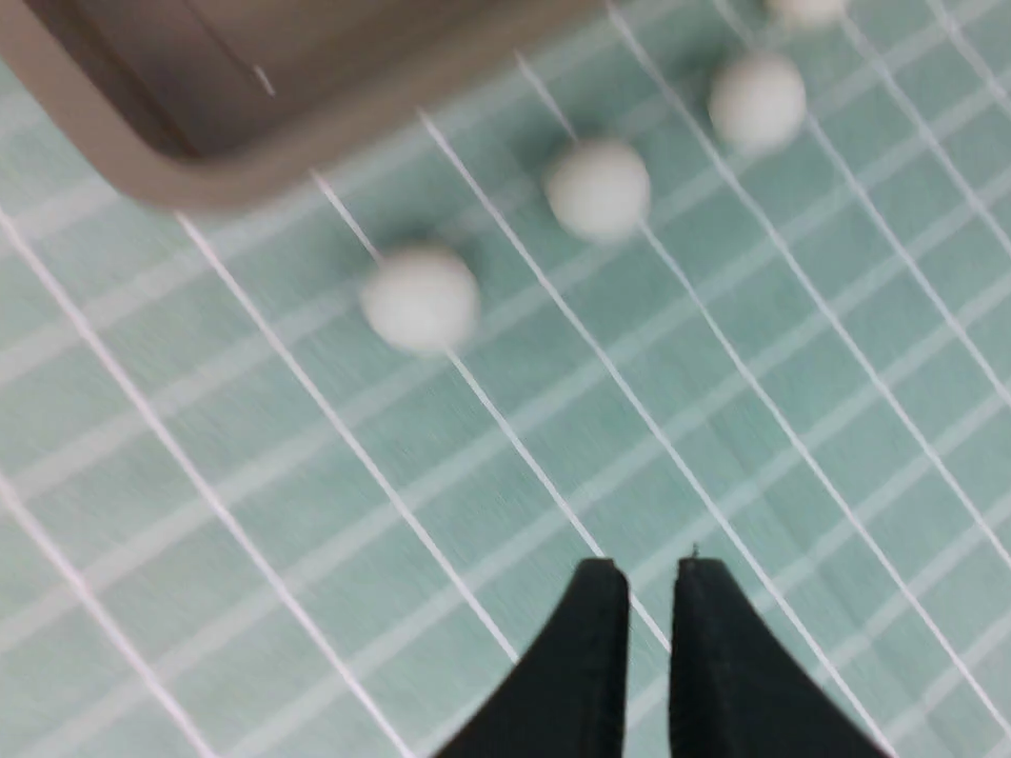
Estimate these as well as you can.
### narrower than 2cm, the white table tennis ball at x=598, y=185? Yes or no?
No.

